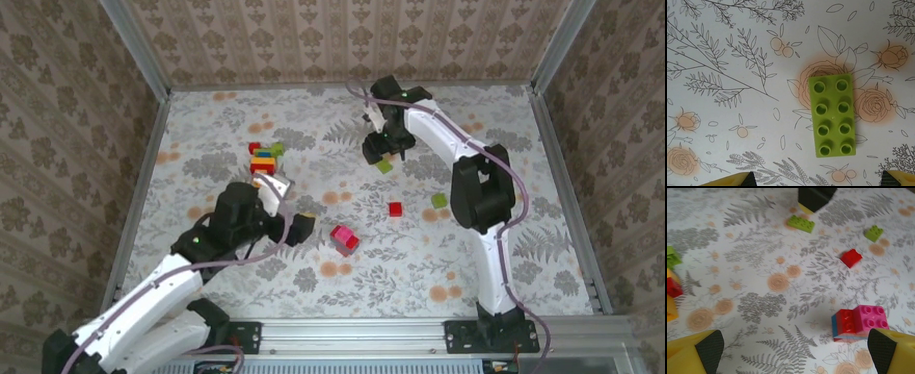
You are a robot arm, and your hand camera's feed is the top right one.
> How much jaw opening does the long green brick seen at column 832, row 115 require?
3.1 centimetres.
> Measure longest side of the long green brick seen at column 832, row 115.
6.3 centimetres.
> Estimate depth: the long green brick seen at column 832, row 115.
14.6 centimetres.
